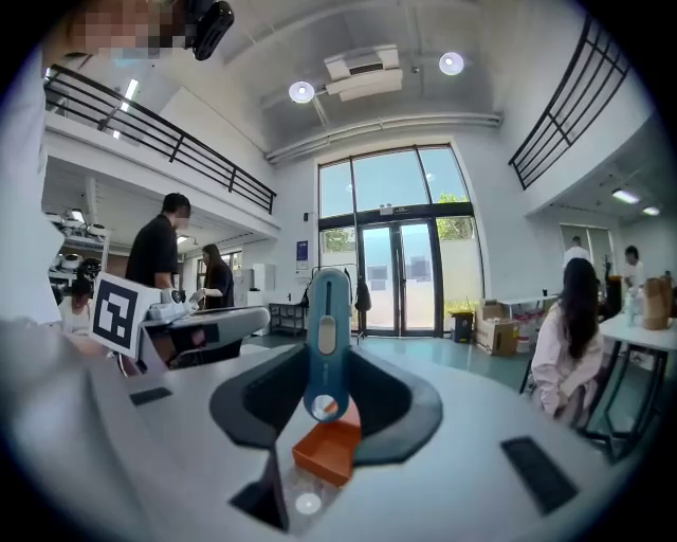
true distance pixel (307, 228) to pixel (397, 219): 198 cm.
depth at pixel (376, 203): 334 cm.
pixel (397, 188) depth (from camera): 320 cm.
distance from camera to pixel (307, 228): 358 cm.
